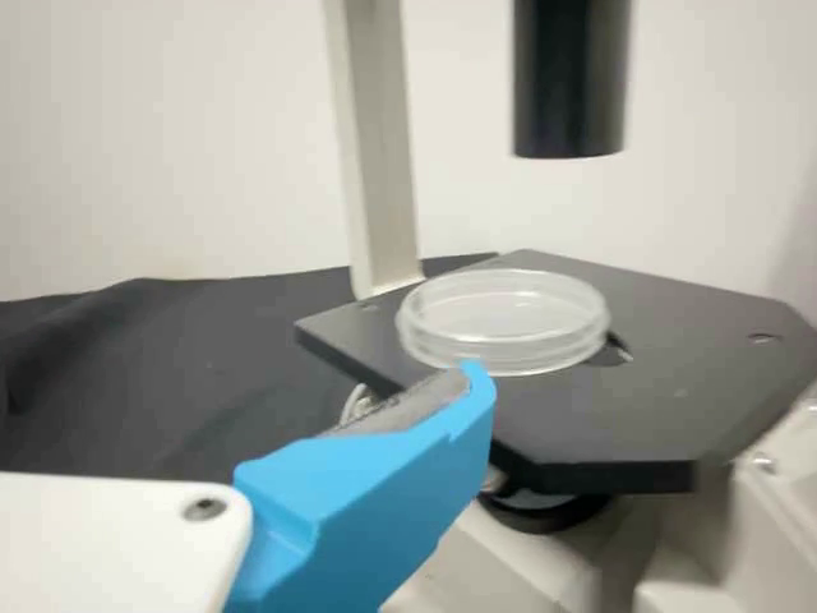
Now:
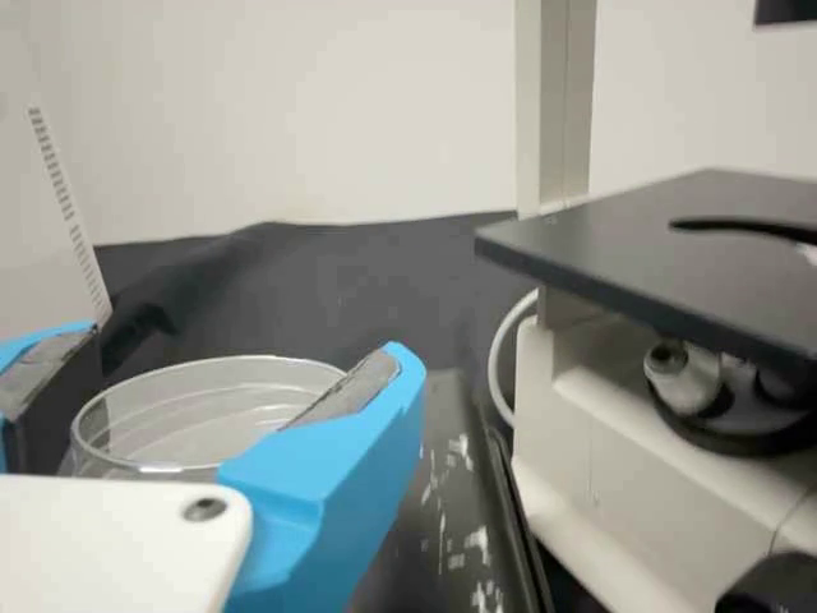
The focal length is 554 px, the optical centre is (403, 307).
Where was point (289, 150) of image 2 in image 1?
[160, 203]
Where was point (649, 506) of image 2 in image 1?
[468, 580]
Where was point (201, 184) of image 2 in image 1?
[63, 240]
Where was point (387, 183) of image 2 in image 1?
[266, 235]
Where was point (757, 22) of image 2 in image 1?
[519, 149]
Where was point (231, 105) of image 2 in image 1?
[94, 159]
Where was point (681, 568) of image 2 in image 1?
out of view
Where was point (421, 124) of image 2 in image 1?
[297, 179]
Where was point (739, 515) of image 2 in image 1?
[531, 590]
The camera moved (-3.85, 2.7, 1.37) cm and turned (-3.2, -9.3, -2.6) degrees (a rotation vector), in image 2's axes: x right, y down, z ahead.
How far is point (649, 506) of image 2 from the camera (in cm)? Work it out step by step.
Same point in image 1: (468, 580)
Lens distortion: small
Corrected for the turn = (468, 580) rotated by (3.2, 9.3, 2.6) degrees = (547, 555)
Disparity in x = 547 - 649 = -102 px
Pixels from centre = 547 - 403 = 144 px
Depth = (focal length * move right - pixels from centre * move ahead) / disparity = (554 * (-3.85) - 144 * 1.37) / (-102) = (-2132.9 - 197.28) / (-102) = -2330.18 / (-102) = 22.8 cm
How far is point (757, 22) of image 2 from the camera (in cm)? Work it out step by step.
Same point in image 1: (519, 149)
Lens distortion: small
Corrected for the turn = (519, 149) rotated by (3.2, 9.3, 2.6) degrees = (629, 114)
Disparity in x = 629 - 757 = -128 px
Pixels from centre = 629 - 403 = 226 px
Depth = (focal length * move right - pixels from centre * move ahead) / disparity = (554 * (-3.85) - 226 * 1.37) / (-128) = (-2132.9 - 309.62) / (-128) = -2442.52 / (-128) = 19.1 cm
